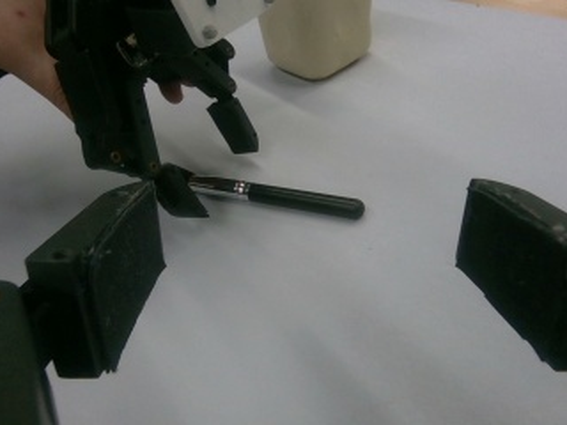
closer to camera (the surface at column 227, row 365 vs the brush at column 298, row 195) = The surface at column 227, row 365.
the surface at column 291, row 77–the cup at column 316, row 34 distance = 2.3 inches.
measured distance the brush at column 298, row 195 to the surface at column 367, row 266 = 2.5 inches.
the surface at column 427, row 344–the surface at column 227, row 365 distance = 3.6 inches.
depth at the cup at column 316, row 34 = 12.2 inches.
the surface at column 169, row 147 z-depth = 12.6 inches.
